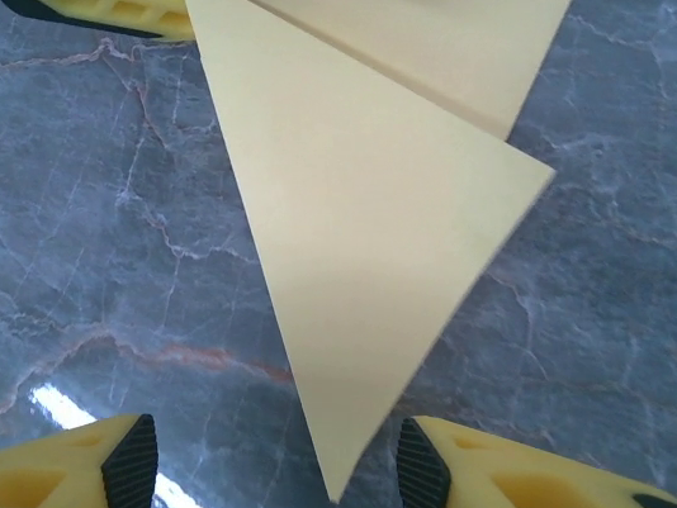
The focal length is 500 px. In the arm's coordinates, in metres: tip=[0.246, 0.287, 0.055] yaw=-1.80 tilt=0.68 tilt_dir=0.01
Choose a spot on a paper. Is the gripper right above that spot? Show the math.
Paper: pixel (372, 242)
Spot straight below the gripper: (306, 414)
Offset right in the picture ≈ 0.019 m
Offset up in the picture ≈ 0.045 m
Picture right, in the arm's axes = (cos(yaw), sin(yaw)) = (cos(-1.80), sin(-1.80)) = (-0.227, -0.974)
Picture up, in the arm's axes = (-sin(yaw), cos(yaw)) = (0.974, -0.227)
Move = offset right * picture right + offset up * picture up = 0.019 * (-0.227, -0.974) + 0.045 * (0.974, -0.227) = (0.040, -0.029) m
Target = tip + move = (0.246, 0.287) + (0.040, -0.029) = (0.286, 0.258) m
Distance to move = sqrt(0.040^2 + (-0.029)^2) = 0.049 m
Lined up (within 0.02 m)? 0.049 >= 0.02, so no
